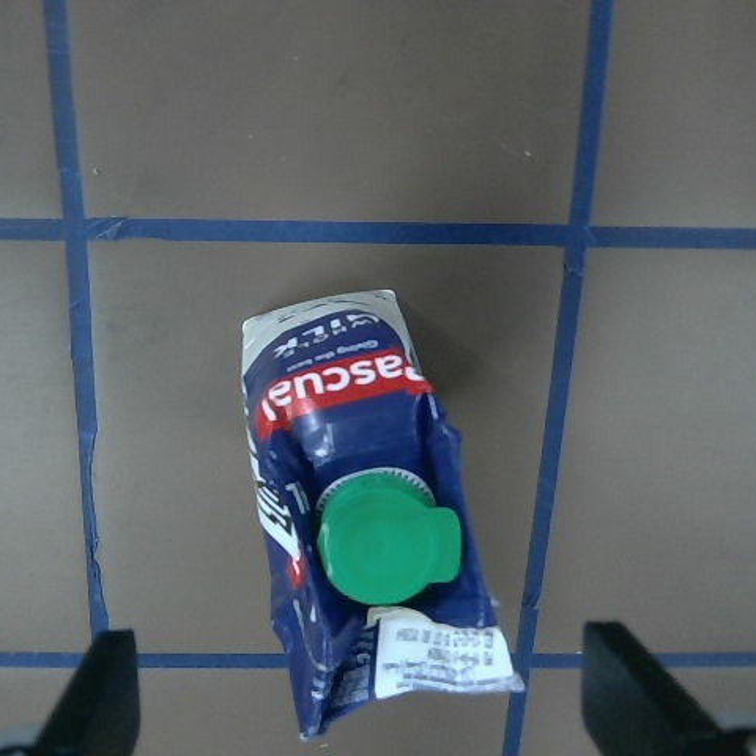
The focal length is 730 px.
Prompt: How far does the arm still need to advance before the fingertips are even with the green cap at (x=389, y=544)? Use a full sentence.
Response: Looking down the gripper's axis, the fingertips are behind the green cap at (x=389, y=544) by 1.7 cm.

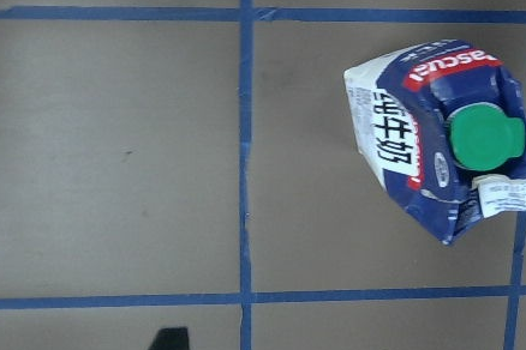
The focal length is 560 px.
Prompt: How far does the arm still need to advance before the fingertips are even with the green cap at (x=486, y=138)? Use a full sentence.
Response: Looking down the gripper's axis, the fingertips are behind the green cap at (x=486, y=138) by 10.7 cm.

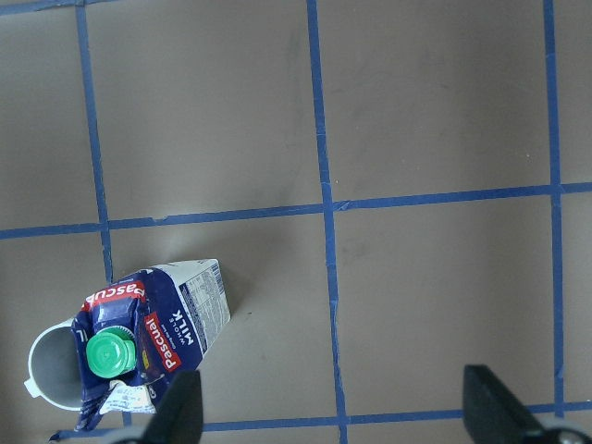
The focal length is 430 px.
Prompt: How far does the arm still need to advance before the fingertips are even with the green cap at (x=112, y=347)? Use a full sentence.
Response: Looking down the gripper's axis, the fingertips are behind the green cap at (x=112, y=347) by 10.3 cm.

